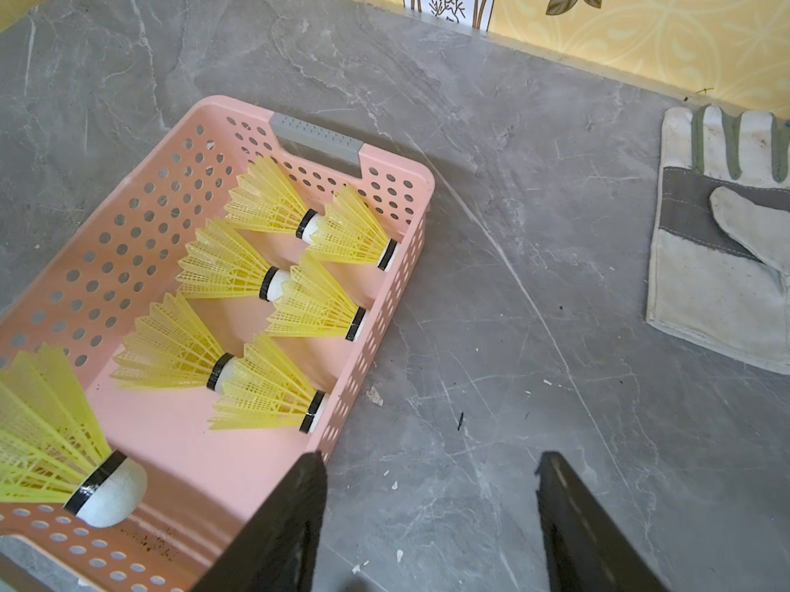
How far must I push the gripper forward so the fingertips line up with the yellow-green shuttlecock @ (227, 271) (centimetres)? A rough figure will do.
approximately 20 cm
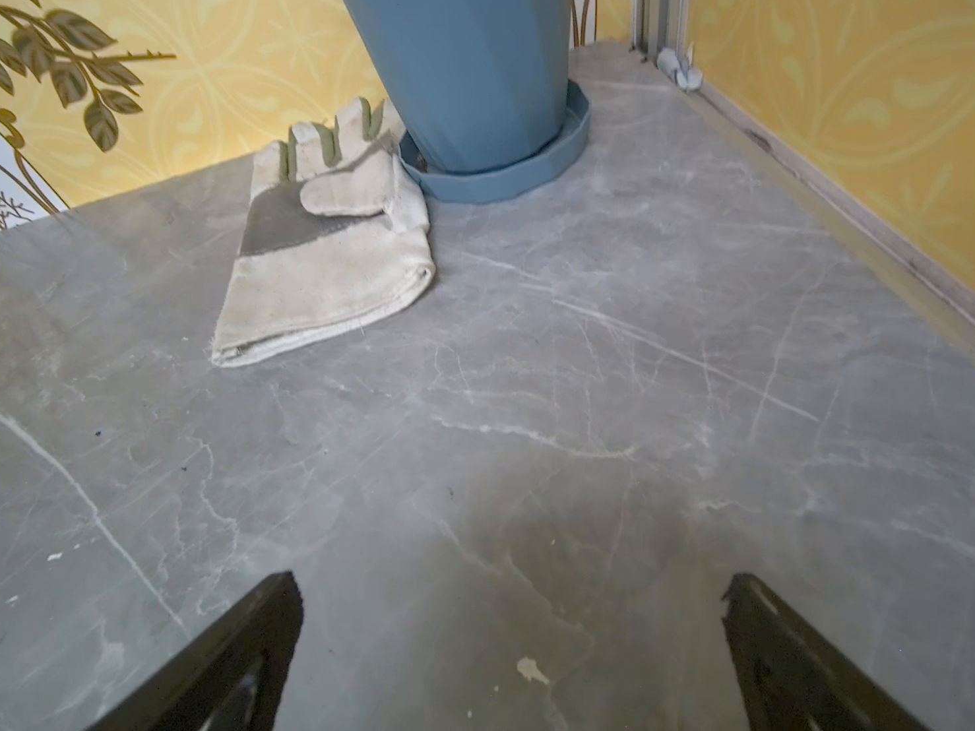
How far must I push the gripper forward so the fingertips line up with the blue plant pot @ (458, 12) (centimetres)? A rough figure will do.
approximately 20 cm
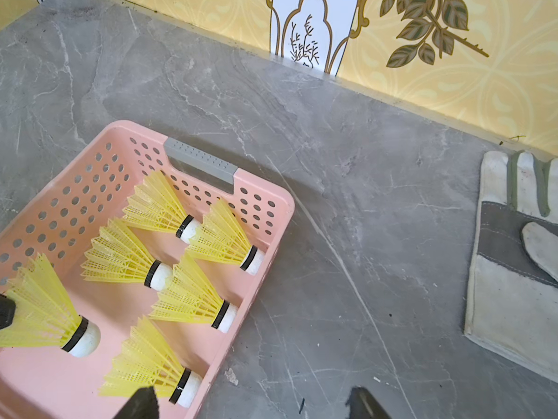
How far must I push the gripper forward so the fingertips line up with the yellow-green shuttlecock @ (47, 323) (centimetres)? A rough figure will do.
approximately 9 cm
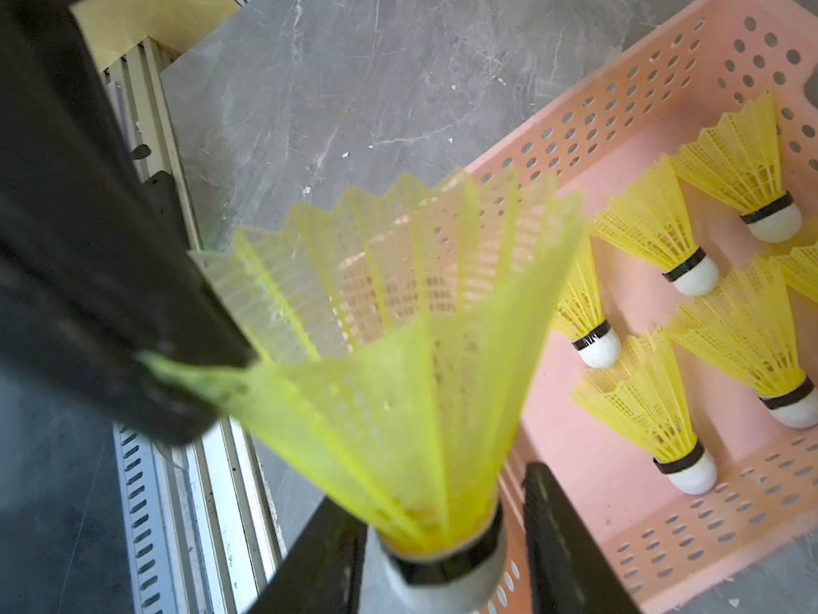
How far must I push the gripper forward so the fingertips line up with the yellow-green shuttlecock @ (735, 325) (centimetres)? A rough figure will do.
approximately 12 cm
